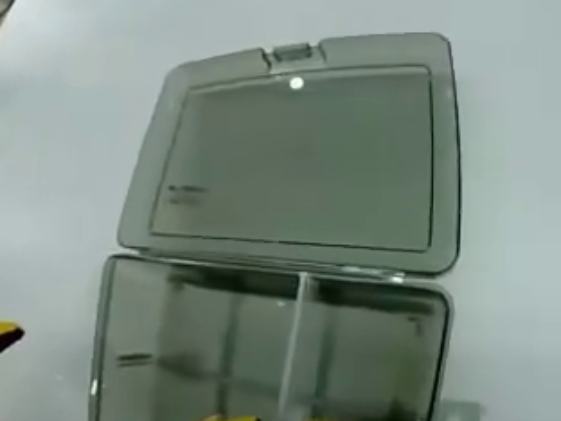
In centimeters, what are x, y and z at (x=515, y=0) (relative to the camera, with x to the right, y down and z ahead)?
(14.6, -13.7, 18.0)

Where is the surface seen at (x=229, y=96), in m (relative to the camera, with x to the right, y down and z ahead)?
(-0.029, -0.065, 0.209)

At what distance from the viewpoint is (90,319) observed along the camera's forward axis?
0.239 meters

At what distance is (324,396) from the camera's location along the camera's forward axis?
165 millimetres

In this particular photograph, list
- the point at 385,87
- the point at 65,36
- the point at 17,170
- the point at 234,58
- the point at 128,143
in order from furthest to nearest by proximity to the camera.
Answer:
the point at 65,36
the point at 17,170
the point at 128,143
the point at 234,58
the point at 385,87

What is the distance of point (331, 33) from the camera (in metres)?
0.222

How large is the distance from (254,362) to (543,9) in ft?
0.895

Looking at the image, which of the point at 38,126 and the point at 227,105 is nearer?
the point at 227,105

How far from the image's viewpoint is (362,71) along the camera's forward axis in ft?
0.595

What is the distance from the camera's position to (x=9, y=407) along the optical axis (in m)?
0.263

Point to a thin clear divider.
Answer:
(301, 344)

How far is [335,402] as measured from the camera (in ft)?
0.531

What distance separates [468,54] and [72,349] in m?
0.328

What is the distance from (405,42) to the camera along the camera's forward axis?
0.549ft

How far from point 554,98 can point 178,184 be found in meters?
0.210

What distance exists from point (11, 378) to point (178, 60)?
1.063ft

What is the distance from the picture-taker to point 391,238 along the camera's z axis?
0.486ft

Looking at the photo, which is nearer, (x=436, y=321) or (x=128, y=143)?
(x=436, y=321)
